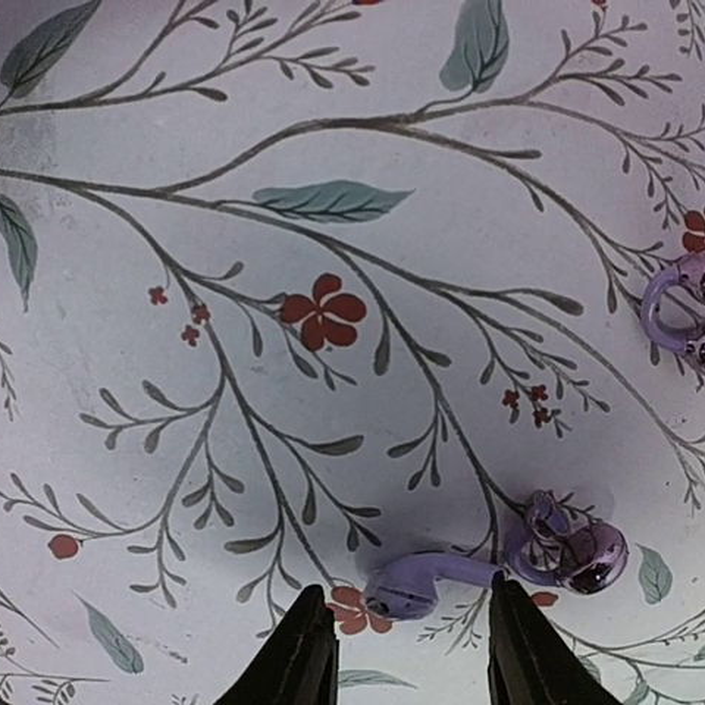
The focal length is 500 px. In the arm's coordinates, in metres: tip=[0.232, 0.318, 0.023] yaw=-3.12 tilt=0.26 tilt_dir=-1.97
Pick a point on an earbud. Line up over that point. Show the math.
Earbud: at (400, 591)
Where the gripper would land: (407, 585)
Gap right in the image ≈ -0.001 m
Gap up in the image ≈ -0.001 m
Image right, in the arm's axes = (cos(yaw), sin(yaw)) = (cos(-3.12), sin(-3.12)) = (-1.000, -0.022)
Image up, in the arm's axes = (-sin(yaw), cos(yaw)) = (0.022, -1.000)
Move = gap right * image right + gap up * image up = -0.001 * (-1.000, -0.022) + (-0.001) * (0.022, -1.000) = (0.001, 0.001) m
New position = tip + move = (0.232, 0.318) + (0.001, 0.001) = (0.233, 0.319) m
Length of the move = sqrt(0.001^2 + 0.001^2) = 0.001 m
Lined up before moving (within 0.02 m)? 0.001 < 0.02, so yes
